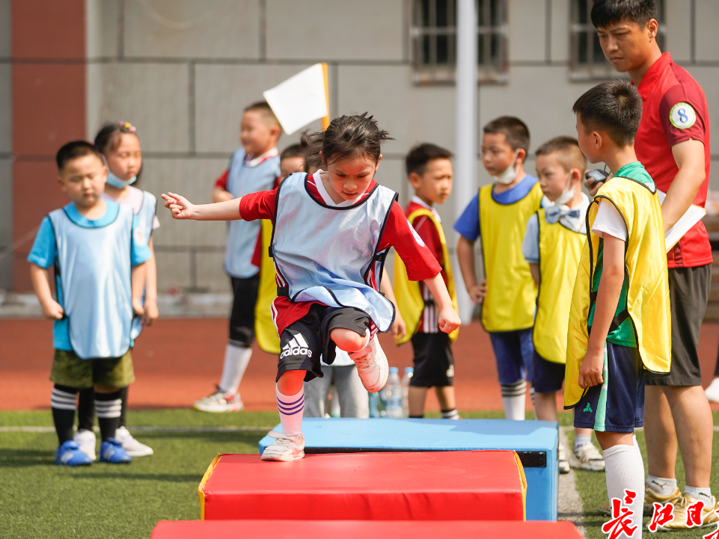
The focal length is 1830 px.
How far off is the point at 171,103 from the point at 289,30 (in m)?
1.76

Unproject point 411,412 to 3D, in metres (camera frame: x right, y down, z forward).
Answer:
(0.27, 0.74, 9.49)

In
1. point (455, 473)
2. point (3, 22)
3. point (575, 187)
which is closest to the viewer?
point (455, 473)

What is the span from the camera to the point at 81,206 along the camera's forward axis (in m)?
9.20

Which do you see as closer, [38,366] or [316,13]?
[38,366]

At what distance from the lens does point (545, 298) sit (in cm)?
881

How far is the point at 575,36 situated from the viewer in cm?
2294

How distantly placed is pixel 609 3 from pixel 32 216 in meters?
16.0

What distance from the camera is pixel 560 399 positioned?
1231 cm

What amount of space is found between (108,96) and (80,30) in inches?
43.0

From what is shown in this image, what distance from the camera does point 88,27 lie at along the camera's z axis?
22.0m

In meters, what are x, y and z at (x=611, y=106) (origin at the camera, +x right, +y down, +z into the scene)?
(0.86, -0.55, 6.22)

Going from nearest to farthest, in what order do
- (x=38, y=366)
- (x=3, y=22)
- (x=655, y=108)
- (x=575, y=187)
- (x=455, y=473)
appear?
(x=455, y=473) → (x=655, y=108) → (x=575, y=187) → (x=38, y=366) → (x=3, y=22)

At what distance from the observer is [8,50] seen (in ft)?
74.7

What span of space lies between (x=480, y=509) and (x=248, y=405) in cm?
673

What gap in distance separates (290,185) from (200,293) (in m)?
16.3

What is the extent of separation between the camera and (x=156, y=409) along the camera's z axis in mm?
11938

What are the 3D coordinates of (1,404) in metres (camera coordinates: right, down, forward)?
(-2.39, 0.90, 12.16)

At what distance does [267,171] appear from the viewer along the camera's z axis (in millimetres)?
11545

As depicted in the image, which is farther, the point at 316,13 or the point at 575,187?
the point at 316,13

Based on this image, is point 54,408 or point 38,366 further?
point 38,366

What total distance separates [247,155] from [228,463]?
227 inches

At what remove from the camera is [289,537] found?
480cm
